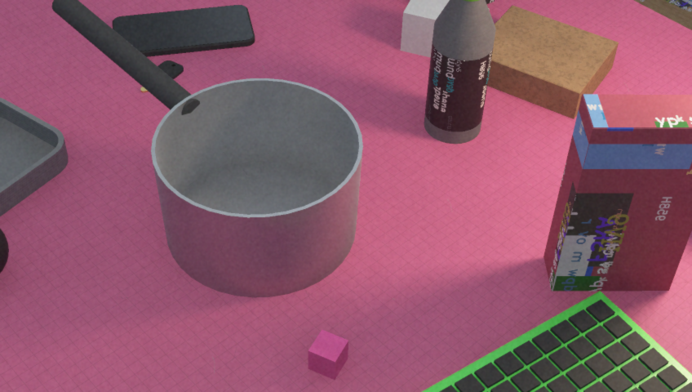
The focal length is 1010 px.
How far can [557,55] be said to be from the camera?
101.5cm

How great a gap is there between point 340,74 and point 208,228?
321 millimetres

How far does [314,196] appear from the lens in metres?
0.90

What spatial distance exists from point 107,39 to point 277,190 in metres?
0.20

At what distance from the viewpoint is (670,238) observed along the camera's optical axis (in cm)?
79.3

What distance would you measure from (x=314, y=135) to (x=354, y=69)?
0.17 metres

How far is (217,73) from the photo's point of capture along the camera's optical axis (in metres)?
1.03

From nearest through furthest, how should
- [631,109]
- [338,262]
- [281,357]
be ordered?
1. [631,109]
2. [281,357]
3. [338,262]

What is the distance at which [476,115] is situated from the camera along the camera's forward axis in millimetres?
950

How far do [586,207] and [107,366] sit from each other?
0.38 m

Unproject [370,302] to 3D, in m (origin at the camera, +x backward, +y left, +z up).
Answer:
(-0.821, -0.020, -0.087)

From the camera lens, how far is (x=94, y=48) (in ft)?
3.48

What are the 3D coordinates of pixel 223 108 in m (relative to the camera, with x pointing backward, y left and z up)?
(-0.884, 0.107, 0.077)

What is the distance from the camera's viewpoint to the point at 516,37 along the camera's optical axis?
1.04 meters

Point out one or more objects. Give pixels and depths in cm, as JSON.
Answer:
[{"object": "block", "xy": [328, 354], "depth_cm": 75.4}, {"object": "phone", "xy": [187, 30], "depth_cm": 107.4}]

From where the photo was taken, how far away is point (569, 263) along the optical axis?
81.0cm

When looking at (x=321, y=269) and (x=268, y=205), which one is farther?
(x=268, y=205)

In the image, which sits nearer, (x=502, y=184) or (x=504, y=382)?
(x=504, y=382)
